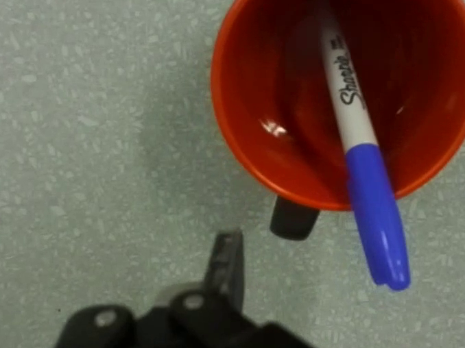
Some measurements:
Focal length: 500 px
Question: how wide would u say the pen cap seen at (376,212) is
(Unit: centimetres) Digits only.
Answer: 1.4

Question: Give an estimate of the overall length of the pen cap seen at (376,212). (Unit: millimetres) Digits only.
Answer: 51

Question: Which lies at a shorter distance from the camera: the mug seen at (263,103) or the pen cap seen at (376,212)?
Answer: pen cap

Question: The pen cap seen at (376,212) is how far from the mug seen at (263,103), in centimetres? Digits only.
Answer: 8.5

